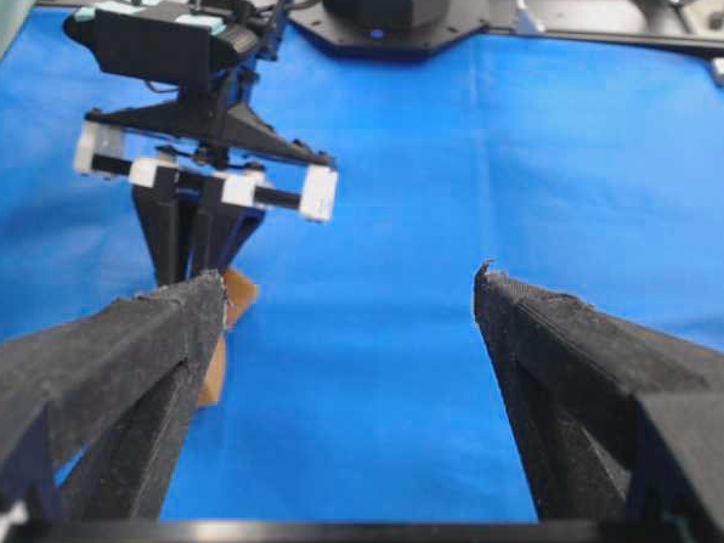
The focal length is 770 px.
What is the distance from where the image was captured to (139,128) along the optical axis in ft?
1.27

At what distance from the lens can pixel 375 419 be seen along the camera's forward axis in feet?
1.41

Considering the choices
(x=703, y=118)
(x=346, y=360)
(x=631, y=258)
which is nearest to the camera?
(x=346, y=360)

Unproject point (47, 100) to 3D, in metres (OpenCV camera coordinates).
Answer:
(-0.266, -0.145, 0.644)

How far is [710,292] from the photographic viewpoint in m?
0.51

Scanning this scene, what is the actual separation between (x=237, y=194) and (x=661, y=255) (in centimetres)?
30.9

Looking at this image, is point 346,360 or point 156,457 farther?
point 346,360

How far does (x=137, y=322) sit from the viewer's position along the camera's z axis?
124 millimetres

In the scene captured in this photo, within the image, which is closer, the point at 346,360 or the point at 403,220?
the point at 346,360

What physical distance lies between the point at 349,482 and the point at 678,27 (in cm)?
62.9

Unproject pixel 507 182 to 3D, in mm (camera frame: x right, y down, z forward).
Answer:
(110, -67, 588)

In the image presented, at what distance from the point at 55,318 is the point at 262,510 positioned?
0.606 feet

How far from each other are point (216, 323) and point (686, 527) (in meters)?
0.10

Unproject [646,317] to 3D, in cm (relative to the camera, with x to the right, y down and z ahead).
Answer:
(18.0, 2.9, 49.2)

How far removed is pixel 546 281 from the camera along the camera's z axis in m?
0.51

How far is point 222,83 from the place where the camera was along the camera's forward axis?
1.267ft

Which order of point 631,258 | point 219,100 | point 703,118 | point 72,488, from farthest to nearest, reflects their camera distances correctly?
point 703,118 → point 631,258 → point 219,100 → point 72,488

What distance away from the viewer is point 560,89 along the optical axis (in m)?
0.69

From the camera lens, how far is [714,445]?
8.9cm

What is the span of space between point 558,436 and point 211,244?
28.2 cm

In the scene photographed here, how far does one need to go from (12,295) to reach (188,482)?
18.2 centimetres

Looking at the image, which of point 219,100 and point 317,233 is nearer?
point 219,100

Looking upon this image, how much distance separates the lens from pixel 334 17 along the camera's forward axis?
2.433 feet
